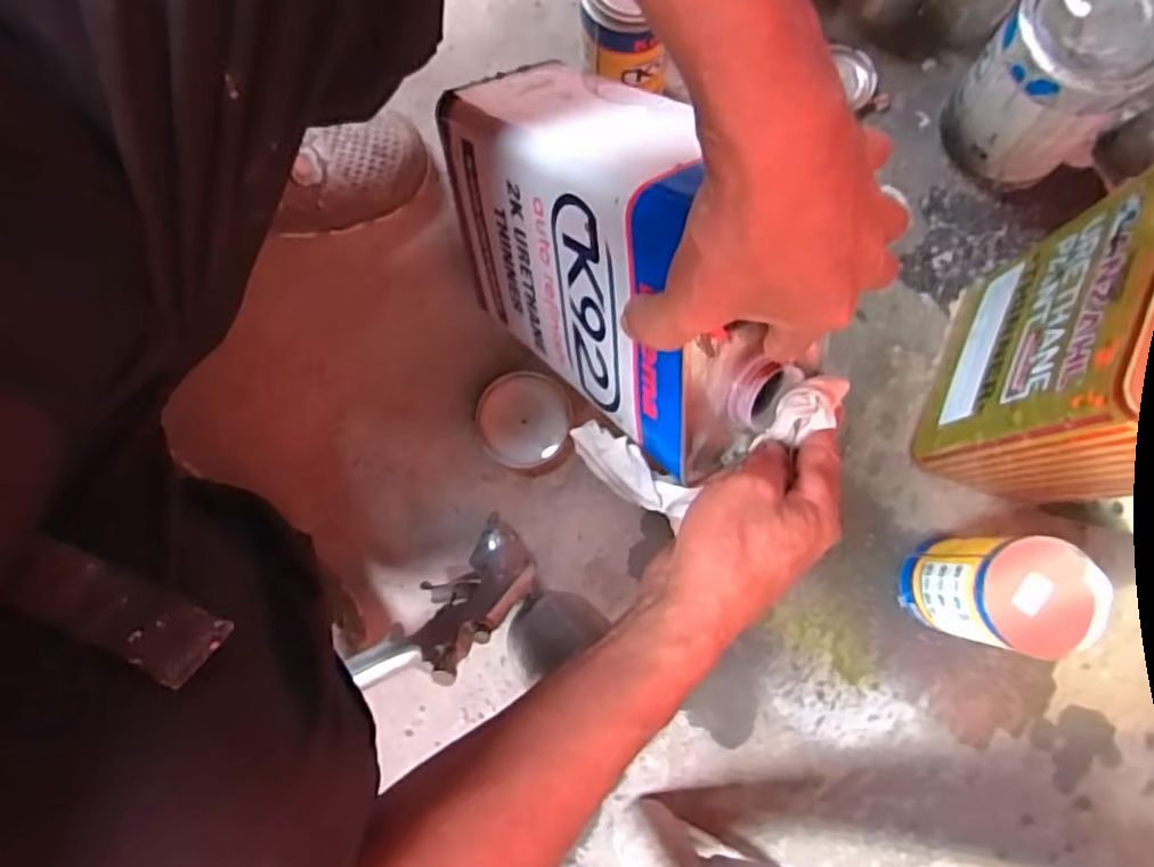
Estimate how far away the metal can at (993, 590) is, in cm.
51.4
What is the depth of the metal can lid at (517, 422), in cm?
60.1
